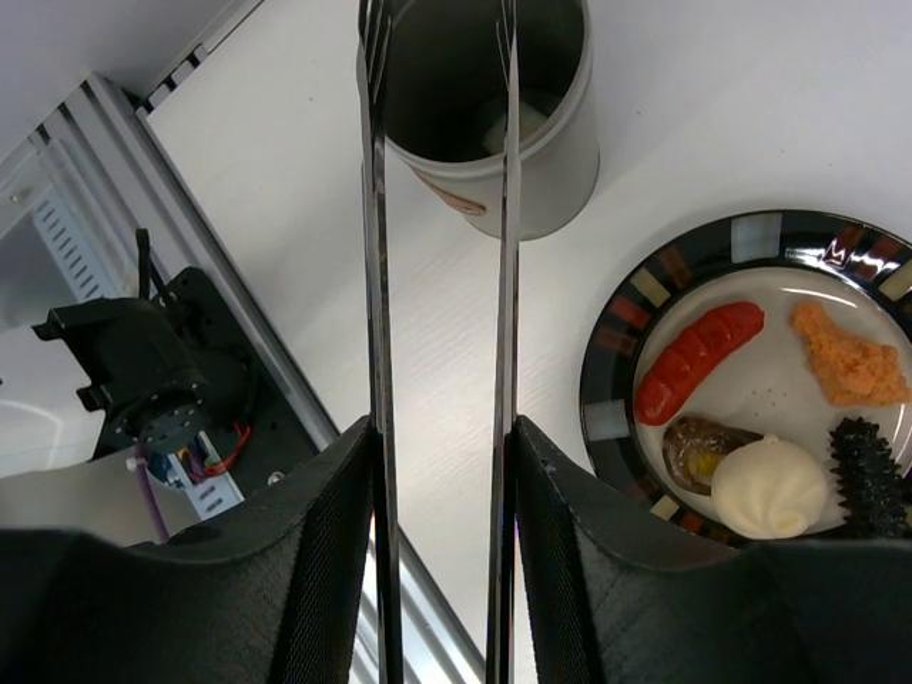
Prompt: If I draw an arrow from the red sausage to the gripper, does it point right or left?
Options: left | right
Response: left

Prompt: If the robot shifts sideways to the camera's left, does it go toward or away from the plate at x=777, y=260?
Options: toward | away from
Response: away from

Prompt: If the camera were level and pointing due south, would the red sausage be toward the east or west?
Options: east | west
Response: west

